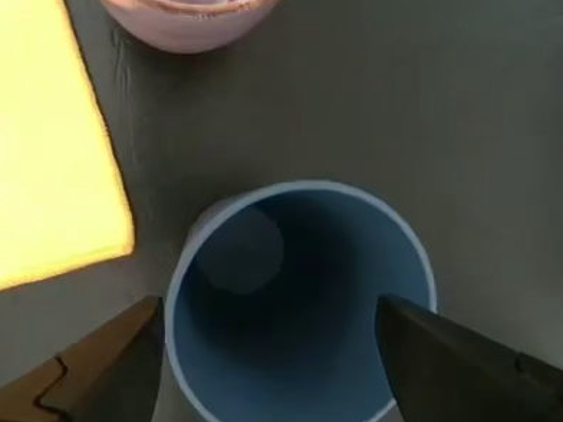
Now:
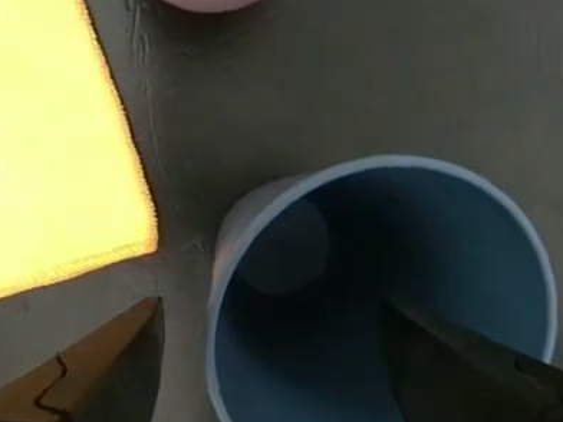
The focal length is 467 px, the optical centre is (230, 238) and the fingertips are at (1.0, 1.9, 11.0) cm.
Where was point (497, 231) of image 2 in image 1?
[401, 251]
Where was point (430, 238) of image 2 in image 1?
[356, 250]
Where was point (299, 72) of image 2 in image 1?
[259, 104]
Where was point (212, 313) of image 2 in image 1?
[170, 305]
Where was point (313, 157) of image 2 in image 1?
[268, 174]
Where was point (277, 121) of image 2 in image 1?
[239, 143]
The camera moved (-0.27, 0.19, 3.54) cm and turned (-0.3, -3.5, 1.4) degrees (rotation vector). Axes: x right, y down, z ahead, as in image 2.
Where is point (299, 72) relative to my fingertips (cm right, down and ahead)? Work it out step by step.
Match in image 1: (259, 104)
Lens distortion: small
With the camera's turn undone = (259, 104) rotated by (0.3, 3.5, -1.4) degrees = (285, 100)
Shift in y = 100 − 72 = 28 px
Pixels from centre = 100 − 238 = -138 px
Depth = (focal length × move down − pixels from centre × move ahead) / shift = (467 × 0.19 − (-138) × 3.54) / 28 = (88.73 − (-488.52)) / 28 = 577.25 / 28 = 20.6 cm
Right of the camera = (x − centre x) × depth / focal length = (299 − 230) × 20.6 / 467 = 3.0 cm
Down from the camera = (y − centre y) × depth / focal length = (72 − 238) × 20.6 / 467 = -7.3 cm
Offset = (right, down, depth) − fingertips = (3.0, -7.3, 20.6) − (1.0, 1.9, 11.0) = (2.0, -9.2, 9.6) cm
Would closing now pinch that exact spot? no
